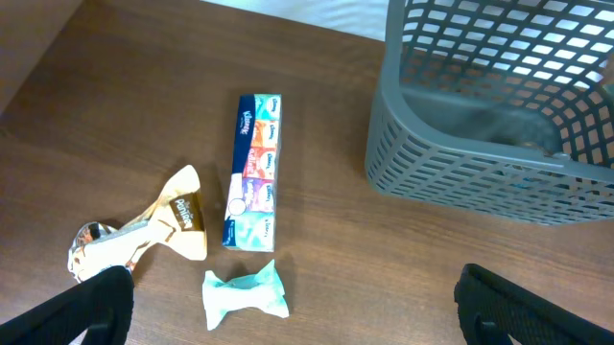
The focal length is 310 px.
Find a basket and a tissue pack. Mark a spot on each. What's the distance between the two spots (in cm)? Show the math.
Basket: pixel (519, 89), depth ≈ 57.0 cm
Tissue pack: pixel (250, 207), depth ≈ 47.0 cm
Offset in the image plane ≈ 52.0 cm
Depth offset = 57.0 - 47.0 = 10.0 cm
Distance = √(offset in the image plane² + depth offset²) = √(52.0² + 10.0²) = 53.0 cm
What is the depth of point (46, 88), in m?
0.59
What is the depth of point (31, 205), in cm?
50.4
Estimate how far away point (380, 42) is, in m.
0.69
